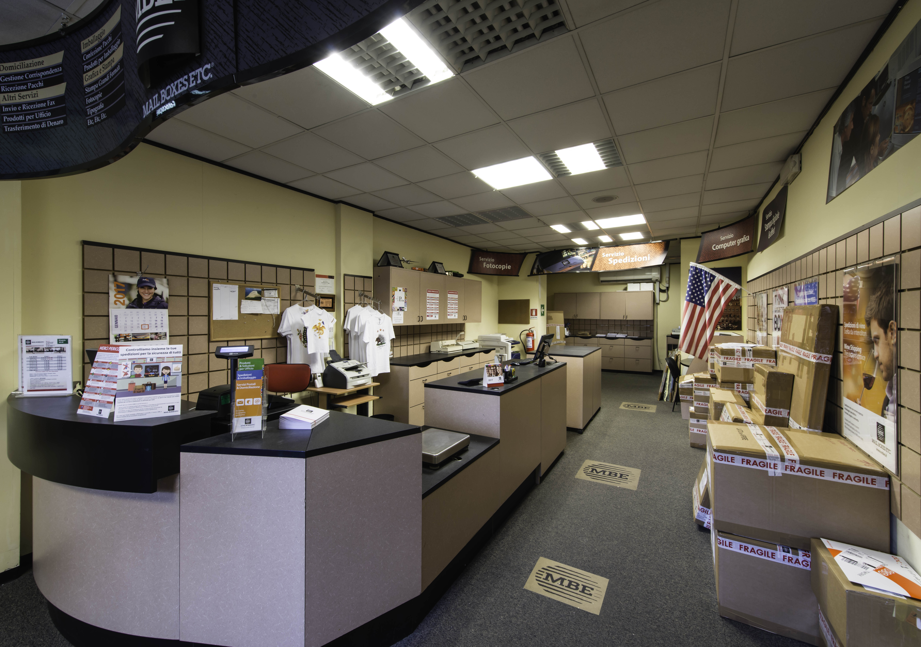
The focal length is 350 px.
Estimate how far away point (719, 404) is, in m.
2.932
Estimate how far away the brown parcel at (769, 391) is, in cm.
217.6
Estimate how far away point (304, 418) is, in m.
1.529
